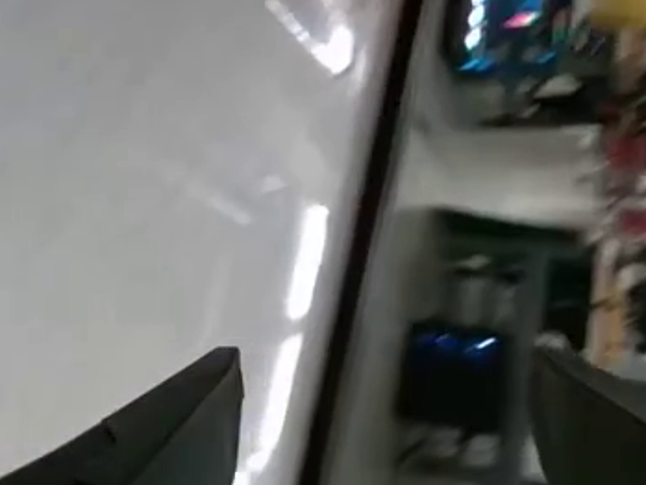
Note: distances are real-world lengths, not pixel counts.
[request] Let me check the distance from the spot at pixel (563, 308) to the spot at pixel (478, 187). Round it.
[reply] 1.05 m
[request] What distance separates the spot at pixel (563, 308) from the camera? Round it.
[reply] 2.90 m
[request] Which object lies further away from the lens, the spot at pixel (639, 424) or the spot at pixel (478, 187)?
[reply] the spot at pixel (478, 187)
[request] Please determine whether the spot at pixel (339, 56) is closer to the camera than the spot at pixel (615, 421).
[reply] no
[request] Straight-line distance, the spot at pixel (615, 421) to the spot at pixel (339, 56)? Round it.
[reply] 0.33 m
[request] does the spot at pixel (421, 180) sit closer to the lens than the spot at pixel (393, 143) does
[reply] no
